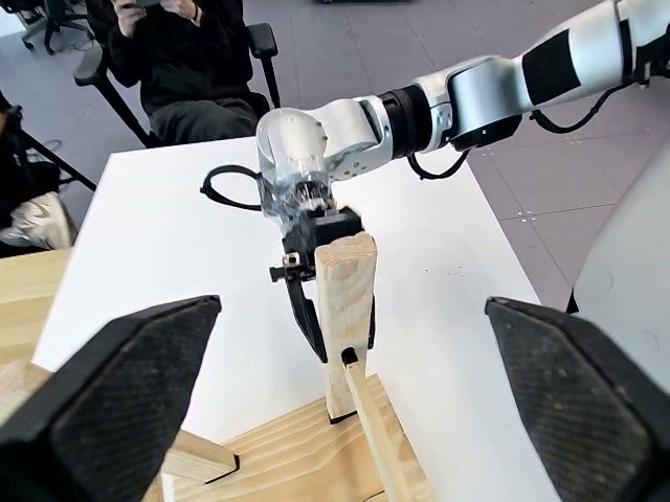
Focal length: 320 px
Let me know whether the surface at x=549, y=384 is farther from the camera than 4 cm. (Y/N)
Y.
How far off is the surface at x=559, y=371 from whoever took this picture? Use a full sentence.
Relative to the camera, the surface at x=559, y=371 sits at a depth of 6.5 cm.
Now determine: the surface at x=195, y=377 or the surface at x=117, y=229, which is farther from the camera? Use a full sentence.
Between the surface at x=195, y=377 and the surface at x=117, y=229, the greater distance from the camera belongs to the surface at x=117, y=229.
